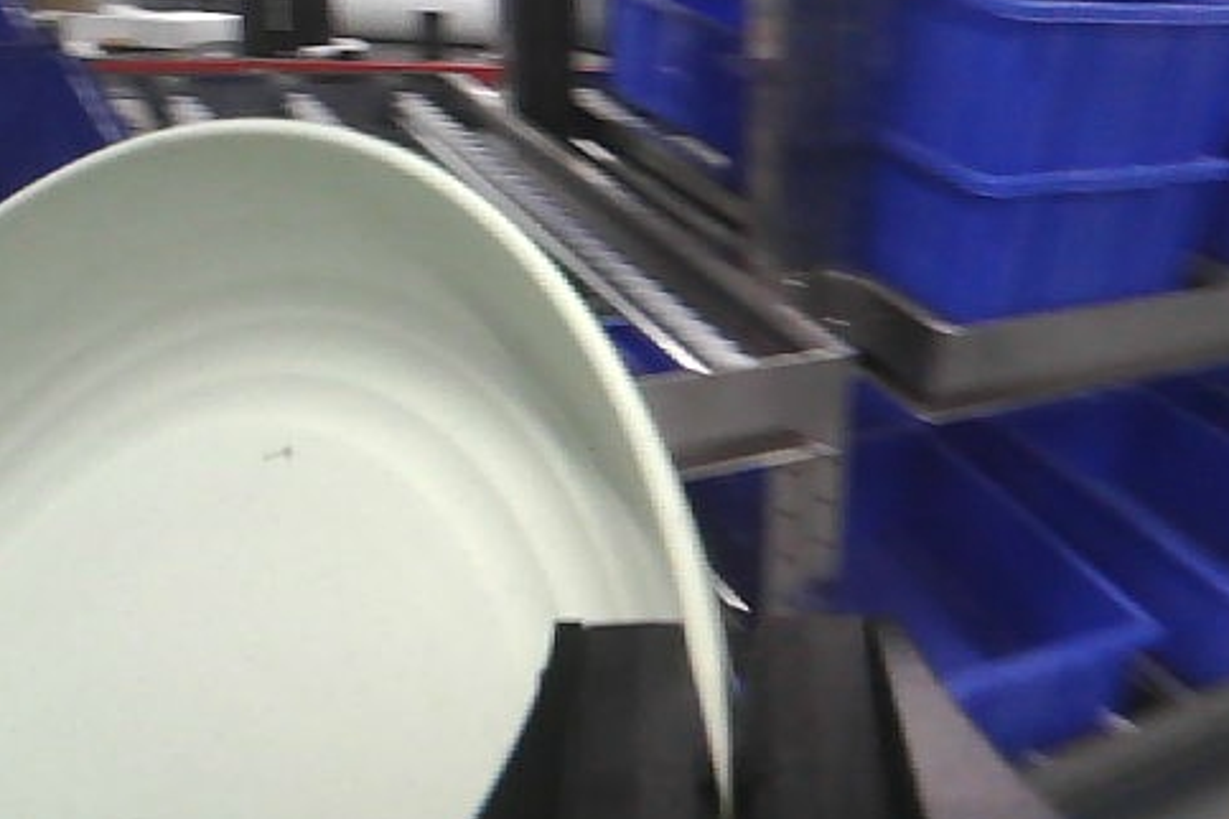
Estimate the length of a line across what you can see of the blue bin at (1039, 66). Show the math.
Real span ≈ 34.7 cm
Opposite edges: (880, 38), (1228, 101)
Apparent span = √((1228 - 880)² + (101 - 38)²) = 354 px
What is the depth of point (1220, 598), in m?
1.48
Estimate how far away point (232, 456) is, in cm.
18.7
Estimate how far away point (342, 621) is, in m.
0.17
